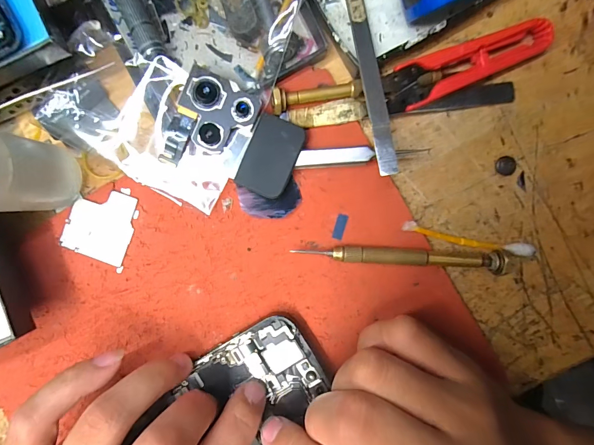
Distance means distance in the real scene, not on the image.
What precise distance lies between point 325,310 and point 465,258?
79mm

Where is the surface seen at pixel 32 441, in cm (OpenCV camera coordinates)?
(-10.7, 8.9, 12.7)

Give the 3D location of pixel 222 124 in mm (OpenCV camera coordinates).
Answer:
(-39, -50, 168)

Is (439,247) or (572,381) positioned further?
(572,381)

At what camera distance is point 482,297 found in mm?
199

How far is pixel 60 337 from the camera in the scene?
0.592 feet

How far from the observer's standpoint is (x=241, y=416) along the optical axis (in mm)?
157

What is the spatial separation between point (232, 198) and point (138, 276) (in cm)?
6.9

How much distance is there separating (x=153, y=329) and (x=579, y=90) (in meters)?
0.270

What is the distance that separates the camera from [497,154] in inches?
7.73

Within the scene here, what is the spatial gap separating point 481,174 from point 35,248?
0.252 meters

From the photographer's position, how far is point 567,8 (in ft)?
0.640

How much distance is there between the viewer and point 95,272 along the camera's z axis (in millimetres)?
181

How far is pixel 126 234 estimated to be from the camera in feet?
0.593

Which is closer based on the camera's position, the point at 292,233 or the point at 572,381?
the point at 292,233

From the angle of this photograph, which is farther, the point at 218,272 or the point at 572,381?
the point at 572,381

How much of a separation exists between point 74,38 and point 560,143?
0.856 feet

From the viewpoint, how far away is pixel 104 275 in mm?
181

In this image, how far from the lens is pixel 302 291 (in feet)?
0.616

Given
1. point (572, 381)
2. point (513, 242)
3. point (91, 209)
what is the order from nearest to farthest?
point (91, 209), point (513, 242), point (572, 381)

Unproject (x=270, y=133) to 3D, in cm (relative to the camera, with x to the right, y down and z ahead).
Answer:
(-1.4, -4.6, 17.3)

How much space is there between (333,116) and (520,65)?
106 millimetres

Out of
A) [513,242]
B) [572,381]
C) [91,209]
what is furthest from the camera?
[572,381]
